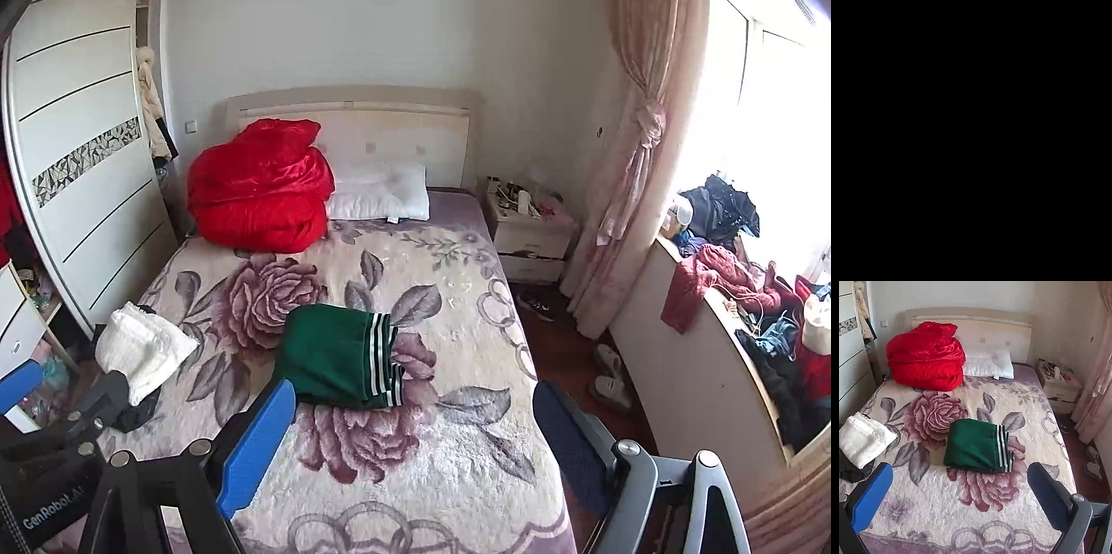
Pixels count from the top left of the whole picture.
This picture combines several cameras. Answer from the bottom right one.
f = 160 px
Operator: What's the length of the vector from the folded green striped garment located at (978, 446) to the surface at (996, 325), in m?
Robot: Looks like 1.214 m.
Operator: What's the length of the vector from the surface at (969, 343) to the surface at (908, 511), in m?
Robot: Looks like 1.505 m.
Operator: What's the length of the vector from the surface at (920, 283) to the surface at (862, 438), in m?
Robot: Looks like 1.529 m.
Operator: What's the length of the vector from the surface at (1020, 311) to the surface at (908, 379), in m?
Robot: Looks like 1.260 m.
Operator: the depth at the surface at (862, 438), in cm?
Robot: About 68.2 cm from the camera.
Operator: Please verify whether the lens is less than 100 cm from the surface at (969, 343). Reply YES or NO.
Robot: NO
